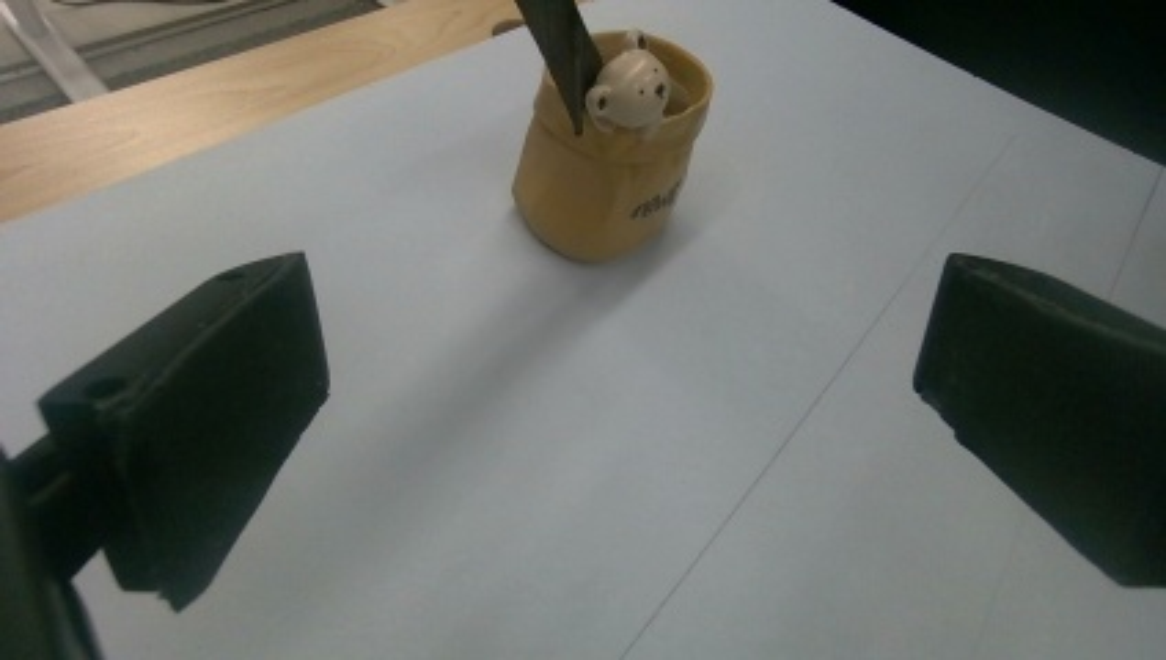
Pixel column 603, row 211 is 3.6 cm above the tabletop.
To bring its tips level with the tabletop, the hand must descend 13.1 cm.
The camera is 21.3 cm above the tabletop.
